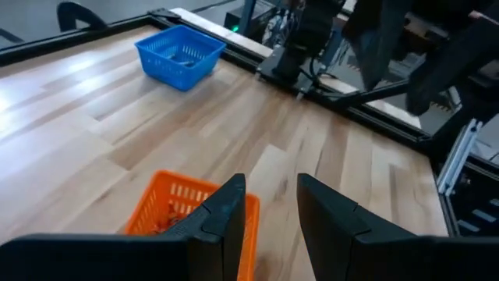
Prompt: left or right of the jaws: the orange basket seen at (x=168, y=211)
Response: left

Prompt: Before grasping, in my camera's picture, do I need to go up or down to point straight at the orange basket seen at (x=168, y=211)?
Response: down

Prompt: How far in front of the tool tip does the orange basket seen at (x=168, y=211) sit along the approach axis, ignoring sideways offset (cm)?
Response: 13.8

